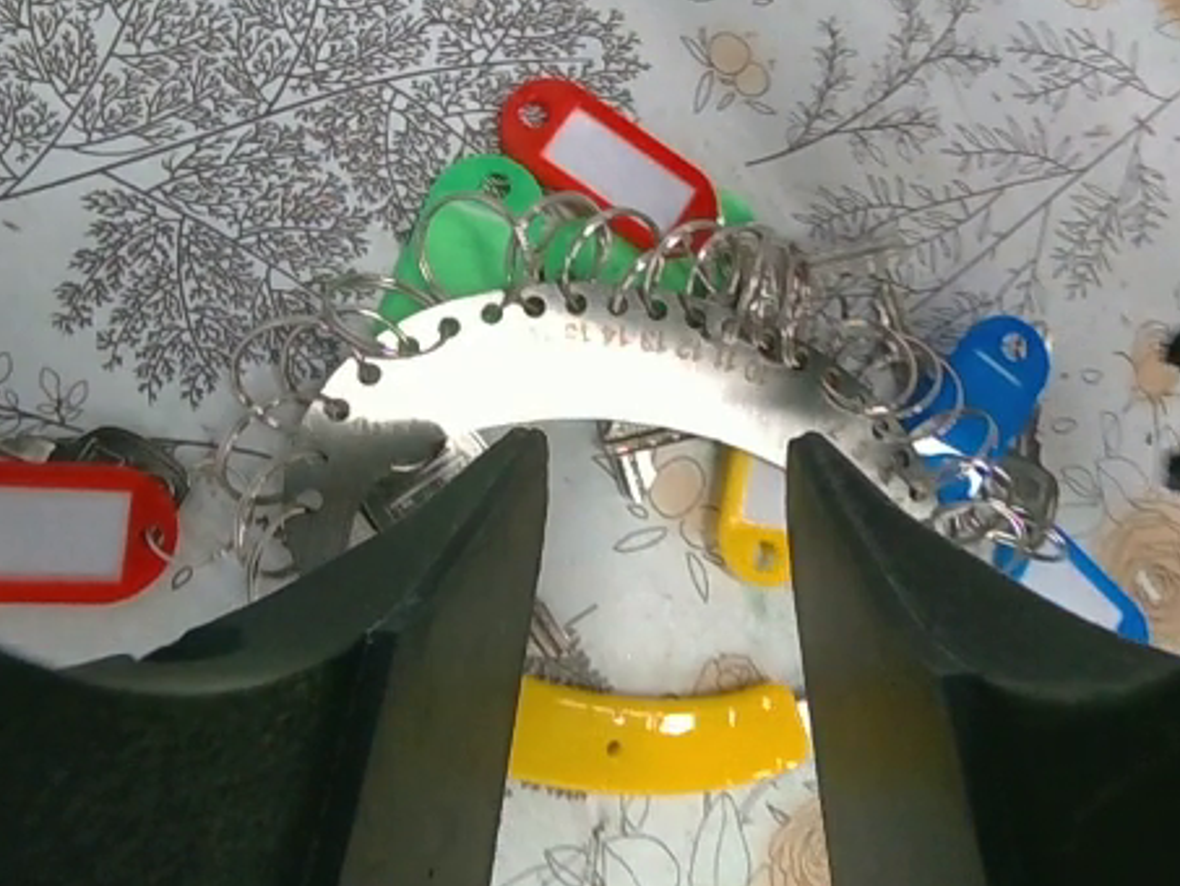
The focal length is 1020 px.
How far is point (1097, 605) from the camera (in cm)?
23.3
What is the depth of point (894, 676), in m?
0.080
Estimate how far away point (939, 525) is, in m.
0.219
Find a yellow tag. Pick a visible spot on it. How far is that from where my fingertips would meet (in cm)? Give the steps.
Where the fingertips would meet: at (660, 450), depth ≈ 14.9 cm
Yellow tag: at (754, 525), depth ≈ 20.3 cm
Ahead = object depth - fingertip depth = 20.3 - 14.9 = 5.4 cm
Right of the fingertips ≈ 1.7 cm
Down from the fingertips ≈ 2.2 cm
Total distance = sqrt(ahead^2 + right^2 + down^2) = sqrt(5.4^2 + 1.7^2 + 2.2^2) = 6.1 cm
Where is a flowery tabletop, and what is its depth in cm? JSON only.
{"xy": [160, 76], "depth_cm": 17.9}
